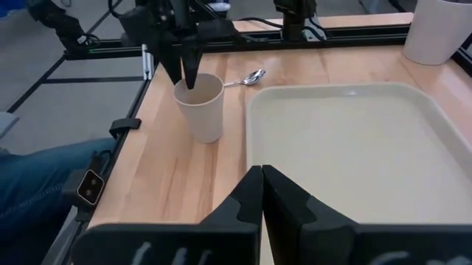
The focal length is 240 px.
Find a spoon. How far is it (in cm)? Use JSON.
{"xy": [249, 79], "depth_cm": 54.0}
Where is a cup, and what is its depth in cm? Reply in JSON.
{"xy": [199, 107], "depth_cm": 35.0}
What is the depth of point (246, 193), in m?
0.075
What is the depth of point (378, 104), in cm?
46.3
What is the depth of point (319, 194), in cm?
35.0
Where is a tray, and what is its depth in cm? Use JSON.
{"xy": [369, 147], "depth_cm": 39.7}
